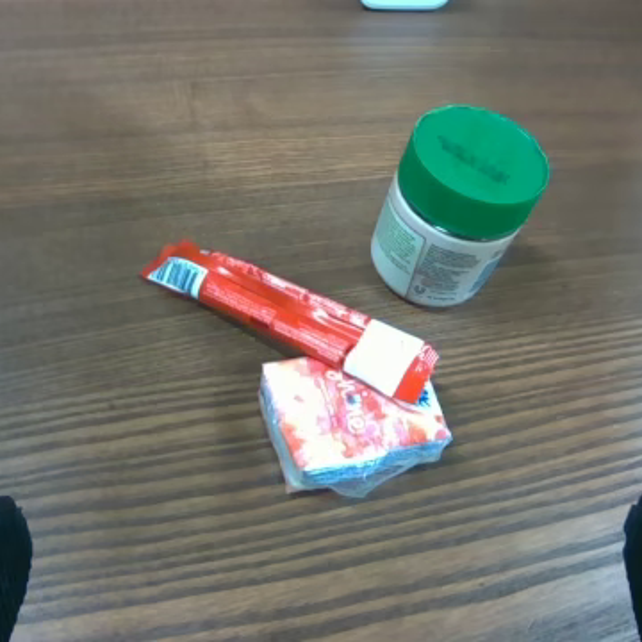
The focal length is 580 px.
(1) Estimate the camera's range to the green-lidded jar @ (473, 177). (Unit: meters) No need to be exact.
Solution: 0.25
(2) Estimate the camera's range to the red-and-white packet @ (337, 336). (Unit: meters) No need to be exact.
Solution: 0.25
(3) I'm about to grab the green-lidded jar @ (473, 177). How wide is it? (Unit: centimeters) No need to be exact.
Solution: 6
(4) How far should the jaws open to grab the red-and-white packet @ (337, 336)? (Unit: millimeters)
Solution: 25
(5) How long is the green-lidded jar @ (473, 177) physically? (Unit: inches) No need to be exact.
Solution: 4
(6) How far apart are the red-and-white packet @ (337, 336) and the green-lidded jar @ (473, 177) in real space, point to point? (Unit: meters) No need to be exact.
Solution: 0.09
